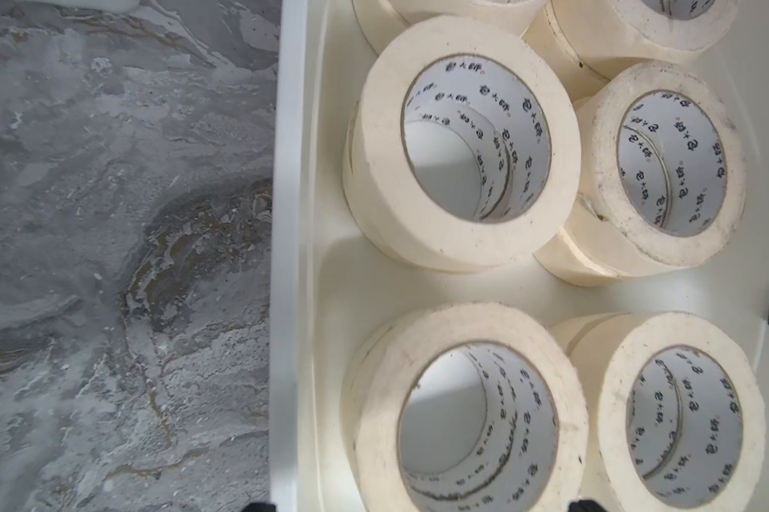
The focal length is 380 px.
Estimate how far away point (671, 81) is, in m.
0.200
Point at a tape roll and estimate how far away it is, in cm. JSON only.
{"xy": [524, 445], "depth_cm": 18.0}
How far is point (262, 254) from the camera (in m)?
0.222
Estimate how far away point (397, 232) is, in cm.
16.5
